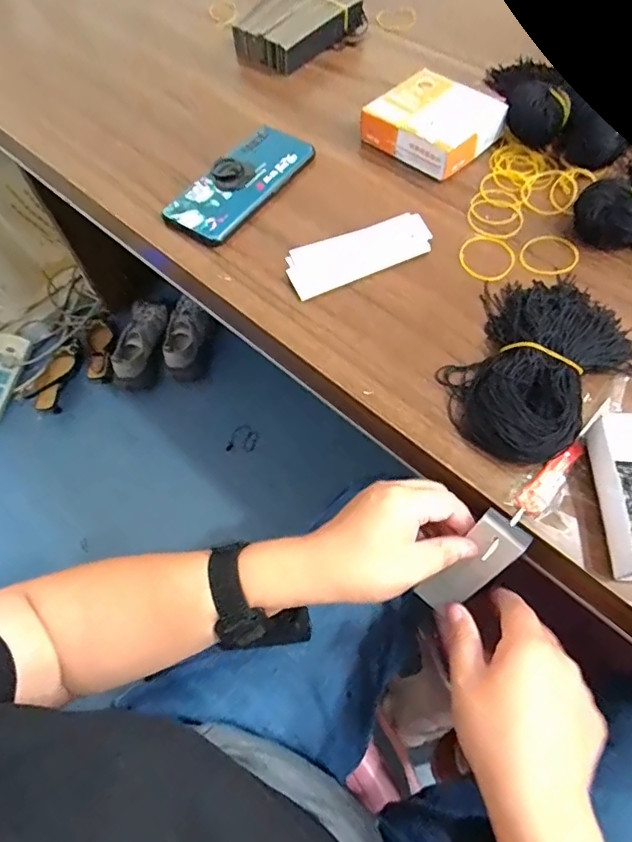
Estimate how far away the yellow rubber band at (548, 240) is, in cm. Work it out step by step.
Edge pixels: (518, 256), (579, 256)
Actual span ~ 5.3 cm
Span in pixels = 579 - 518 = 61 px
Focal length ~ 510 px
Distance from the camera = focal length * actual span / span in pixels = 510 * 5.3 / 61 = 44.3 cm
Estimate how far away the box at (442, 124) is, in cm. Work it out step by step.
Edge pixels: (378, 96), (484, 151)
Actual span ~ 12.0 cm
Span in pixels = sqrt((484 - 378)**2 + (151 - 96)**2) = 119 px
Distance from the camera = focal length * actual span / span in pixels = 510 * 12.0 / 119 = 51.4 cm
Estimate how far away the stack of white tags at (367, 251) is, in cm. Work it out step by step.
Edge pixels: (288, 279), (426, 225)
Actual span ~ 13.2 cm
Span in pixels = sqrt((426 - 288)**2 + (279 - 225)**2) = 148 px
Distance from the camera = focal length * actual span / span in pixels = 510 * 13.2 / 148 = 45.5 cm
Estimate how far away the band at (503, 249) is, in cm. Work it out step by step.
Edge pixels: (458, 258), (516, 258)
Actual span ~ 5.1 cm
Span in pixels = 516 - 458 = 58 px
Distance from the camera = focal length * actual span / span in pixels = 510 * 5.1 / 58 = 44.8 cm
